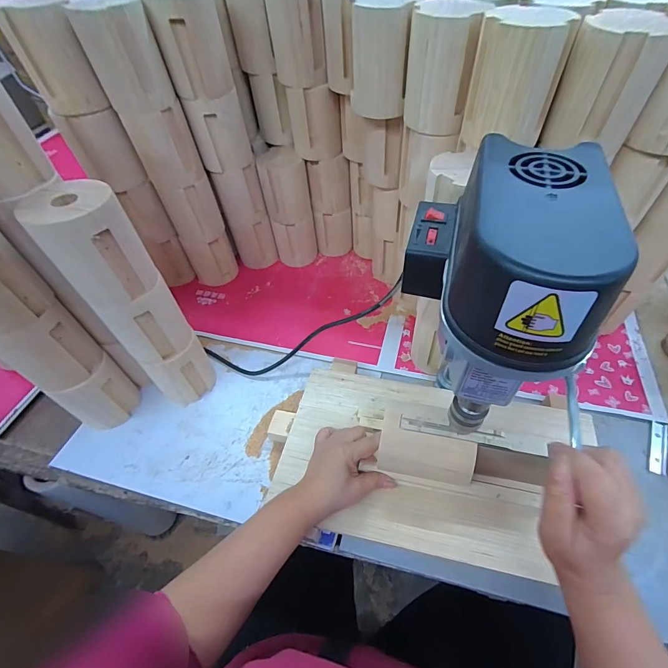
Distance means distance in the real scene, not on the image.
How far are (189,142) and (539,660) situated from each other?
86.1 centimetres

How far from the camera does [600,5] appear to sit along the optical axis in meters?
0.333

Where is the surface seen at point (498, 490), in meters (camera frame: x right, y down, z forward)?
(0.187, 0.178, 0.378)

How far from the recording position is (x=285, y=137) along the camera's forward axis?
0.626 meters

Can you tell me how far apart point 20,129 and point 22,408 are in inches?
15.63

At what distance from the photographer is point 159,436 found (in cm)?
50.5

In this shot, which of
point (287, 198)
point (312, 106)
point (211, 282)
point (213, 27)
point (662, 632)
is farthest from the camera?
point (211, 282)

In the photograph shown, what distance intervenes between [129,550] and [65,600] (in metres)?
0.167

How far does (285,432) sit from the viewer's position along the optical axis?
0.468 m

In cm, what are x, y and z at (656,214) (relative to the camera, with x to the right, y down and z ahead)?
(39.3, -14.4, 41.5)

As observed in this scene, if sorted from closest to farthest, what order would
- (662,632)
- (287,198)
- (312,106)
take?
(662,632), (312,106), (287,198)

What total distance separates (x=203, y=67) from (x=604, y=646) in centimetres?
71.9

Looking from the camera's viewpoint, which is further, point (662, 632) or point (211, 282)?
point (211, 282)

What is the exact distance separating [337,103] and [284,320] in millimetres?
342

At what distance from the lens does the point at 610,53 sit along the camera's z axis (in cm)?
29.9

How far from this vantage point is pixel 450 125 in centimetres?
39.9

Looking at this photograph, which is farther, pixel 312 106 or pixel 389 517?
pixel 312 106

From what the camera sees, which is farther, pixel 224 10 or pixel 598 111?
pixel 224 10

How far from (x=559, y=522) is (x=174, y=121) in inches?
24.81

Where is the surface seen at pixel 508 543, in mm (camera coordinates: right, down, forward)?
(188, 226, 355)

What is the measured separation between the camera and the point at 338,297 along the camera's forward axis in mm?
669

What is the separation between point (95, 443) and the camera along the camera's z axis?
0.507 meters

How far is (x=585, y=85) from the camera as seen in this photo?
323 mm
